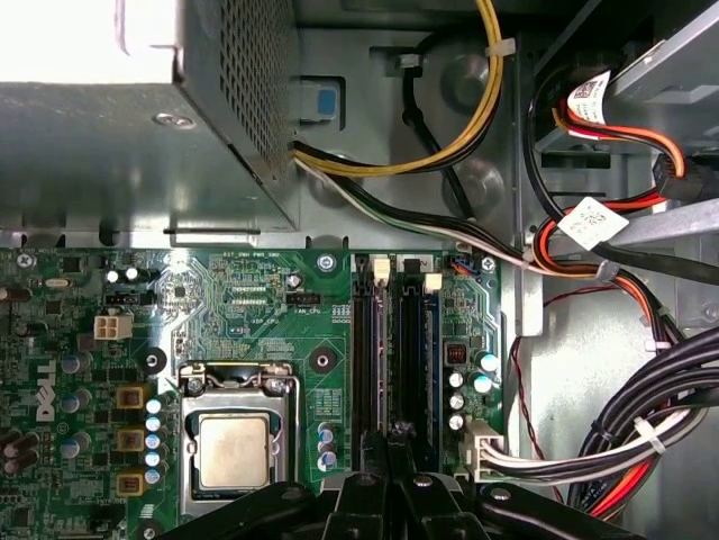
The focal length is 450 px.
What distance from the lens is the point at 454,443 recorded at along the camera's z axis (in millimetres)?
190

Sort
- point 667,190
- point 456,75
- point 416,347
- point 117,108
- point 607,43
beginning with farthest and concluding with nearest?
point 456,75, point 416,347, point 607,43, point 667,190, point 117,108

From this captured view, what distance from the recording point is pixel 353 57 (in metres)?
0.215

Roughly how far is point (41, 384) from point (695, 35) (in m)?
0.264

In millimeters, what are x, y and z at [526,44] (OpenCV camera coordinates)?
(81, -111, 212)

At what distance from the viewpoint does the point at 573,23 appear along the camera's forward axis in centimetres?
17.3

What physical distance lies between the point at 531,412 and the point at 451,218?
0.102m

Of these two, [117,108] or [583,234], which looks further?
[583,234]

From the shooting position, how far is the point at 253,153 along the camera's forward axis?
10.7 centimetres

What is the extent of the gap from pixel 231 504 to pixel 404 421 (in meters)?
0.108

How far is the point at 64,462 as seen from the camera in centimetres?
19.3

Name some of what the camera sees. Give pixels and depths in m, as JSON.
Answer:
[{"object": "CPU", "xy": [233, 449], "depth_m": 0.190}]

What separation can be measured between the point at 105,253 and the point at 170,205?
0.074 m

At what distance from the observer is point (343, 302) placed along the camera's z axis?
200mm

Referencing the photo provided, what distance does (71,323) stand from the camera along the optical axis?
196 mm

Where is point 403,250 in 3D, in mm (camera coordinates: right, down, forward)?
(21, -12, 206)

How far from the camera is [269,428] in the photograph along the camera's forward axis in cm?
19.1

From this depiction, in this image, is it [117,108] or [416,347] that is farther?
[416,347]
